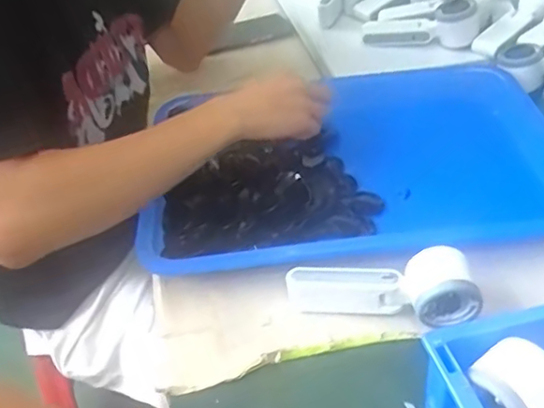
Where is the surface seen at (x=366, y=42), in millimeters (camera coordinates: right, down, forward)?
(136, -233, 845)

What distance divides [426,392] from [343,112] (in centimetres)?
38.6

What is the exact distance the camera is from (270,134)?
61.1cm

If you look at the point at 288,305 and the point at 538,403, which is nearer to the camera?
the point at 538,403

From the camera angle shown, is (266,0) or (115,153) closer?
(115,153)

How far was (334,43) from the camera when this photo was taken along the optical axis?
92.0 centimetres

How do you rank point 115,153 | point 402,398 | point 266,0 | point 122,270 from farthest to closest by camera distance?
point 266,0 → point 122,270 → point 115,153 → point 402,398

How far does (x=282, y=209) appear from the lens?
0.629 m

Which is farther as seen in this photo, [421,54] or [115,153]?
[421,54]

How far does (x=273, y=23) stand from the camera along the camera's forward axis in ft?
3.306

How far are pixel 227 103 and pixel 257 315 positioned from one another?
8.09 inches

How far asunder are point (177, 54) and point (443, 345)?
0.635 m

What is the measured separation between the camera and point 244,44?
3.127 feet

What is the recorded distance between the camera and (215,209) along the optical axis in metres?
0.637

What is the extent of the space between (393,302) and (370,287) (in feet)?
0.098

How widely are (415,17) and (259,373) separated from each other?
0.609 m

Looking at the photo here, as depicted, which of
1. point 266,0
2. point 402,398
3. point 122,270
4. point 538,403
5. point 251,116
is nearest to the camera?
point 538,403

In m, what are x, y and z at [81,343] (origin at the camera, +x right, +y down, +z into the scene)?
(-0.262, 0.193, 0.815)

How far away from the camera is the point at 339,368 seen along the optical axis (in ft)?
1.671

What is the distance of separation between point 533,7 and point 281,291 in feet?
1.949

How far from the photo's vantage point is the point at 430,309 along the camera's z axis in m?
0.511

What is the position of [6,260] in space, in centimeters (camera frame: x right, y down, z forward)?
(-25.4, 5.4, 56.6)

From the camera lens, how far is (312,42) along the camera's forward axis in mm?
942
